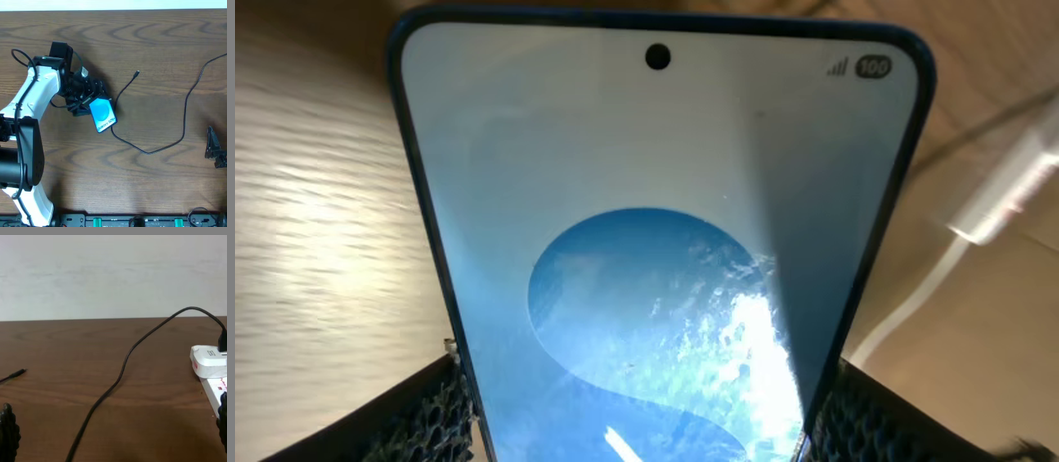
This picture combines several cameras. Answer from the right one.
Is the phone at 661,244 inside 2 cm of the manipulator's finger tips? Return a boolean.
False
